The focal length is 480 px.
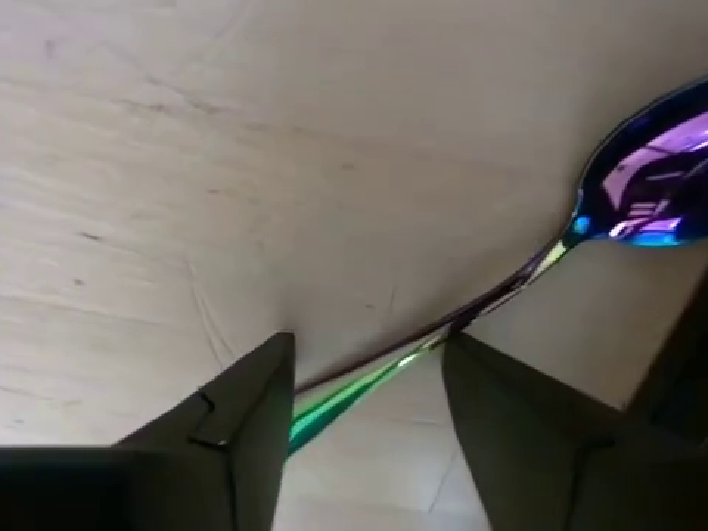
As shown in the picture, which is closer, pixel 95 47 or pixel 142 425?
pixel 95 47

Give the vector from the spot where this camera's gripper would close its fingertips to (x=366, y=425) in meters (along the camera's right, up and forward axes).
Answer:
(0.000, -0.018, 0.001)

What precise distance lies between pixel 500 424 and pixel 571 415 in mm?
14

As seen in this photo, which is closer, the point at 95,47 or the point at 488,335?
the point at 95,47

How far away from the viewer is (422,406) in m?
0.108

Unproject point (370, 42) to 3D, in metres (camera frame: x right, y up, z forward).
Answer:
(0.003, 0.036, 0.077)

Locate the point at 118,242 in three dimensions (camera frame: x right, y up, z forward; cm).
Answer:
(-4.6, 0.5, 9.1)

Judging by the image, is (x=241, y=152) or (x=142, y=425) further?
(x=142, y=425)

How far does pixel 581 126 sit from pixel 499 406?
48mm

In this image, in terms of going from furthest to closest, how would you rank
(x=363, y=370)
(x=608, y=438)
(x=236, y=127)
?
(x=363, y=370), (x=236, y=127), (x=608, y=438)

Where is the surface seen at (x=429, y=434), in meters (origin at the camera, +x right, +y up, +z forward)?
(0.017, -0.039, 0.111)

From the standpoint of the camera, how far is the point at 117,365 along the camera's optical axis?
0.100 meters

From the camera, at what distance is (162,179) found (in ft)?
0.283

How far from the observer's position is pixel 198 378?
10.2cm

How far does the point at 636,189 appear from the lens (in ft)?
0.274

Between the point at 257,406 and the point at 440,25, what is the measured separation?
0.215 feet

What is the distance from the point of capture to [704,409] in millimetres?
98

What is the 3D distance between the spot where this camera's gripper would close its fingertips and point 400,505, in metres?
0.042

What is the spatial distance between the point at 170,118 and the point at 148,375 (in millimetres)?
55

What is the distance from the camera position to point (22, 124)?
8.1cm

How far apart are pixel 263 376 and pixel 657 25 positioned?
0.084 m

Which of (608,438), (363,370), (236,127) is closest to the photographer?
(608,438)

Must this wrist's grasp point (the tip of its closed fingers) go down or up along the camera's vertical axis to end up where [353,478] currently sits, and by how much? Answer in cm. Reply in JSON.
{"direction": "down", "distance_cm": 3.3}

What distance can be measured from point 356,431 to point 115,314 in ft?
0.195

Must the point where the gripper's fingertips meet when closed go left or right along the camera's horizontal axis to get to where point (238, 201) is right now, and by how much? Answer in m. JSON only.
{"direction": "left", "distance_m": 0.025}

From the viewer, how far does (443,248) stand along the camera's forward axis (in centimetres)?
8.8

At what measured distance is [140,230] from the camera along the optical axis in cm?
9.0
